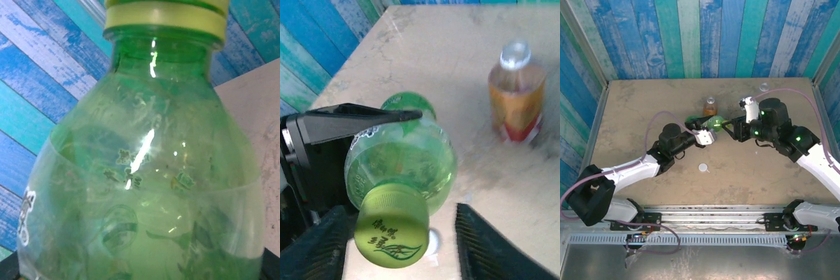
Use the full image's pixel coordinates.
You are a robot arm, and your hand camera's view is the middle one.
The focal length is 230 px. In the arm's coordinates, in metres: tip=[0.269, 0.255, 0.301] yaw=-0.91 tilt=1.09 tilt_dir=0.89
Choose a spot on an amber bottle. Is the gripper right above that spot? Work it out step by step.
Amber bottle: at (515, 96)
Going straight down, the gripper lands at: (402, 216)
Offset right in the picture ≈ 0.080 m
Offset up in the picture ≈ 0.165 m
Picture right, in the arm's axes = (cos(yaw), sin(yaw)) = (cos(-0.91), sin(-0.91)) = (0.614, -0.790)
Picture up, in the arm's axes = (-sin(yaw), cos(yaw)) = (0.790, 0.614)
Move = offset right · picture right + offset up · picture up = 0.080 · (0.614, -0.790) + 0.165 · (0.790, 0.614) = (0.179, 0.038) m
New position = tip + move = (0.269, 0.255) + (0.179, 0.038) = (0.448, 0.293) m
Length of the move = √(0.179² + 0.038²) = 0.183 m
Lined up (within 0.02 m)? 0.183 ≥ 0.02, so no
